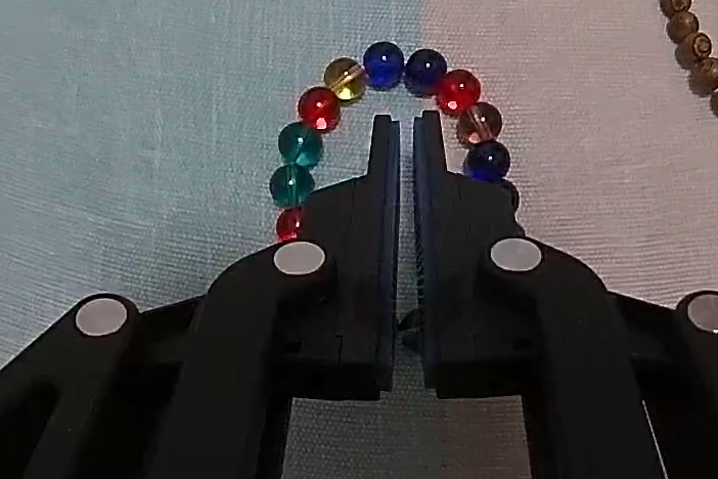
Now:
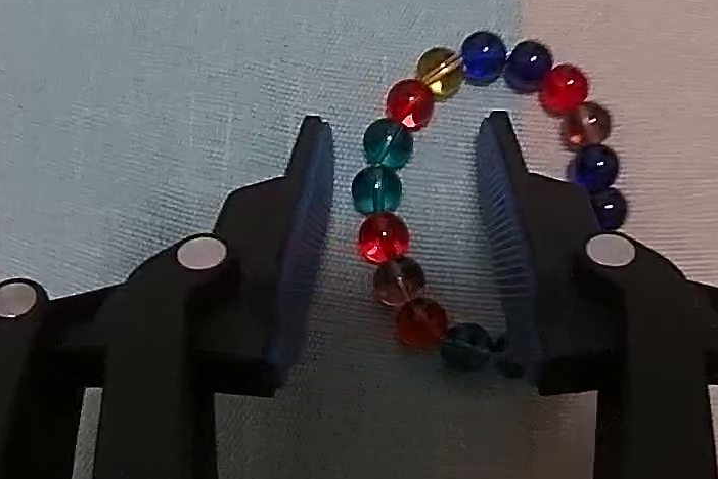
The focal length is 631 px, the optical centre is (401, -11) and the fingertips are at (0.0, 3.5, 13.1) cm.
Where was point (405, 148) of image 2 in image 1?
[316, 148]
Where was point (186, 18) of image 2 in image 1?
[122, 38]
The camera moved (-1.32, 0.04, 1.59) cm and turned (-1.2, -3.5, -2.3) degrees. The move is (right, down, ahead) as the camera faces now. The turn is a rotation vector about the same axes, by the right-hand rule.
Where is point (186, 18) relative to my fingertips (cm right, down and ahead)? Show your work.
In image 1: (122, 38)
Lens distortion: too large to triangulate
Depth by eye ≈ 13.7 cm
Right of the camera ≈ -4.9 cm
Down from the camera ≈ 0.7 cm
From the fingertips = (right, down, depth) − fingertips = (-4.9, 0.7, 13.7) − (0.0, 3.5, 13.1) = (-4.9, -2.8, 0.6) cm
Would closing now pinch that exact spot? no
